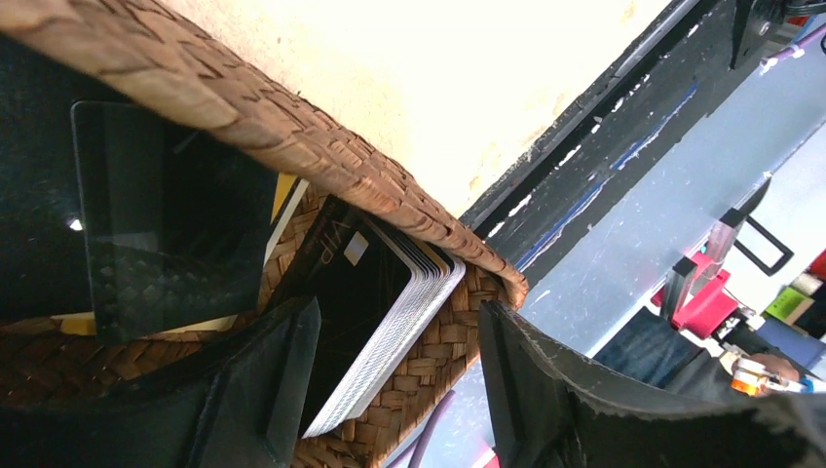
gap between jaw tips and the basket seen at column 58, row 366?
A) 10.5 cm B) 6.8 cm
Answer:
A
